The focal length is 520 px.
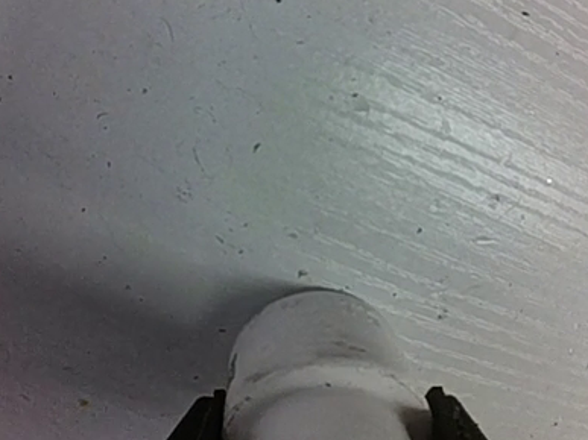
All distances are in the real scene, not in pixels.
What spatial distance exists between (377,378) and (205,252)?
0.043m

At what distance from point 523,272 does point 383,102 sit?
0.051m

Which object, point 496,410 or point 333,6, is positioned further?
point 496,410

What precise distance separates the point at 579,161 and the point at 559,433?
77 millimetres

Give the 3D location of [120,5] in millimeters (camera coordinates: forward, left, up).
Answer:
(90, 34, 40)

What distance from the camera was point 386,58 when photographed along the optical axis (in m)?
0.096

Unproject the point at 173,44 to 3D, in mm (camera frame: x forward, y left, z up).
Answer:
(93, 23, 33)

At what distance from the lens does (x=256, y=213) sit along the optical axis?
0.102 metres

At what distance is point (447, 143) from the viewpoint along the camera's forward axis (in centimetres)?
10.1

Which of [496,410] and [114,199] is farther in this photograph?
[496,410]

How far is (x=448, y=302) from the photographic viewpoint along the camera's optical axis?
11.1cm

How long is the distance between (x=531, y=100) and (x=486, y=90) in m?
0.011

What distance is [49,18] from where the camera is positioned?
9.0cm

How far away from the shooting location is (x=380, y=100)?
0.098 metres

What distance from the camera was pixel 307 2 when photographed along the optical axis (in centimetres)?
9.2

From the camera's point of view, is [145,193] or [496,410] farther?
[496,410]

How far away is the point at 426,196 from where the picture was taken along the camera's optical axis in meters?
0.104
